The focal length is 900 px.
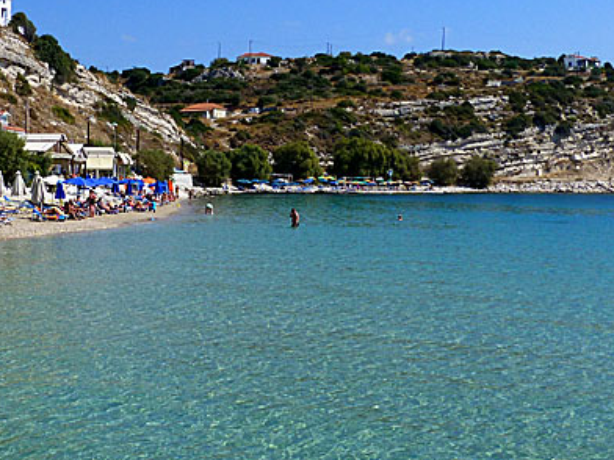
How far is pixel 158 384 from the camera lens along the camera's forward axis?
1152 centimetres

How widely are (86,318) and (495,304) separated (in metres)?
9.13

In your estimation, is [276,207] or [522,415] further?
[276,207]

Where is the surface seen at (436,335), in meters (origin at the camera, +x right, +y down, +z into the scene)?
(2.20, 1.83, 16.00)

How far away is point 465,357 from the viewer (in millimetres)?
14206

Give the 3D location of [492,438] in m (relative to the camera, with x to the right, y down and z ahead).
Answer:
(1.93, 2.21, 9.85)

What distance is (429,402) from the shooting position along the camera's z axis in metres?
11.2

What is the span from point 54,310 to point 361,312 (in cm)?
613

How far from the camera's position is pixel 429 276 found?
25585 mm

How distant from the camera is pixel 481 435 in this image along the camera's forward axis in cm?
994

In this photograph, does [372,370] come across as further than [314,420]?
Yes

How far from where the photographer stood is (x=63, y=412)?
9933 mm

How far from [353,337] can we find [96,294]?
6.55 meters

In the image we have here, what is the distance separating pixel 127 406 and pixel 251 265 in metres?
16.9

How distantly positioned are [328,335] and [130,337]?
339 centimetres

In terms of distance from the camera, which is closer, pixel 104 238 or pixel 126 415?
pixel 126 415

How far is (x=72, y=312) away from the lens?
16.8 m

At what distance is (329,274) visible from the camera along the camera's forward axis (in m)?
25.2

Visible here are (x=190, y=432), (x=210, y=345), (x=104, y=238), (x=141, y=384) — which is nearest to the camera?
(x=190, y=432)

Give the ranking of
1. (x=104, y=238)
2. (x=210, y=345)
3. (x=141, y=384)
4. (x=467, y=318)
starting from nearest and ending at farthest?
1. (x=141, y=384)
2. (x=210, y=345)
3. (x=467, y=318)
4. (x=104, y=238)

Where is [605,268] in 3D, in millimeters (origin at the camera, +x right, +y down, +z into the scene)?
(9284, 1204, 29779)

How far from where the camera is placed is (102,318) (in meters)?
16.3

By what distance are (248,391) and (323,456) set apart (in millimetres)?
2595
